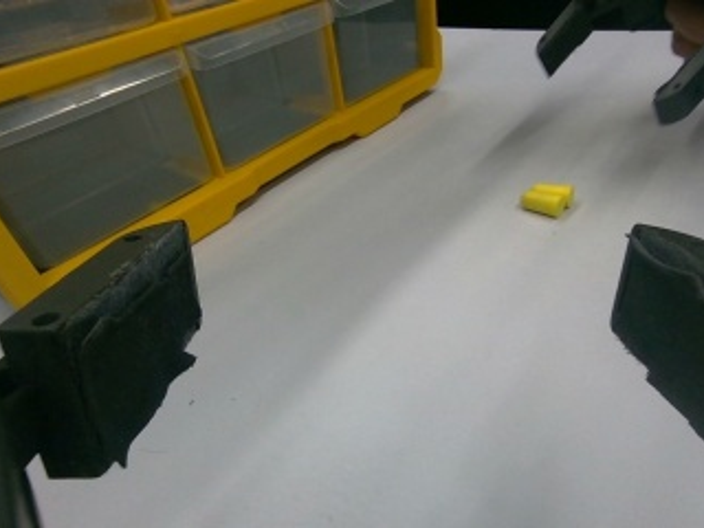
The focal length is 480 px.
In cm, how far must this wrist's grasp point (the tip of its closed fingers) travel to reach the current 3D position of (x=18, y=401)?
7.2

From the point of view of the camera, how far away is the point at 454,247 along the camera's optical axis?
263mm

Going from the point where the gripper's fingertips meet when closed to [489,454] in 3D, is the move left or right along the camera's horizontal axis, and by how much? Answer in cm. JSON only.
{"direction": "right", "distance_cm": 3.9}

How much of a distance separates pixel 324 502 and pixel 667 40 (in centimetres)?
58.4

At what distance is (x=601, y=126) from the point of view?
35.6cm

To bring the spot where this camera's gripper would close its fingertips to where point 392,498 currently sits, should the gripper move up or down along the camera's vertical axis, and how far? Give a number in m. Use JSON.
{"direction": "down", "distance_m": 0.083}

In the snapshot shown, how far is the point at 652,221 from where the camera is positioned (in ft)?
0.84

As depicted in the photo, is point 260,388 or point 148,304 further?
point 260,388

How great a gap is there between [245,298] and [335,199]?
10.3cm

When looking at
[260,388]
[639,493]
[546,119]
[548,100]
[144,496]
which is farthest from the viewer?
[548,100]

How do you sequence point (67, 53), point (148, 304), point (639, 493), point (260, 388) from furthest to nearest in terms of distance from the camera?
1. point (67, 53)
2. point (260, 388)
3. point (639, 493)
4. point (148, 304)

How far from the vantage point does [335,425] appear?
0.604 feet

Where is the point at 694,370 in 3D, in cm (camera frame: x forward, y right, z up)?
(6.9, 5.1, -1.6)

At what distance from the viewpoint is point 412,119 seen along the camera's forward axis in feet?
1.36

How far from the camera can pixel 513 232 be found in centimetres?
26.7

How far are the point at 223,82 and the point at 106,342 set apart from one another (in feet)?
0.84

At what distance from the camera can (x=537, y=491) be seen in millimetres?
152

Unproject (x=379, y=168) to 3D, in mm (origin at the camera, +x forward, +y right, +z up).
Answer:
(351, 21, 70)

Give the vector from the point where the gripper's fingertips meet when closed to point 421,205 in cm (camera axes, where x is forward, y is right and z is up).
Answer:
(19.5, 3.5, 3.3)

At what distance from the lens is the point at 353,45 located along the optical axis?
37.0 centimetres

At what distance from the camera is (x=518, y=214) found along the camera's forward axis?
27.9cm

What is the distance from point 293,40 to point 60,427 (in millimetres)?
309

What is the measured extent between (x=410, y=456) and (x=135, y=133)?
0.22 m

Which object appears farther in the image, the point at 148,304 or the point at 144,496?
the point at 144,496

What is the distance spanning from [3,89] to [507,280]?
9.59 inches

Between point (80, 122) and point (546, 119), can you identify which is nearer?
point (80, 122)

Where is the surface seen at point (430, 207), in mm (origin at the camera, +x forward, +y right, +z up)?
(298, 49, 35)
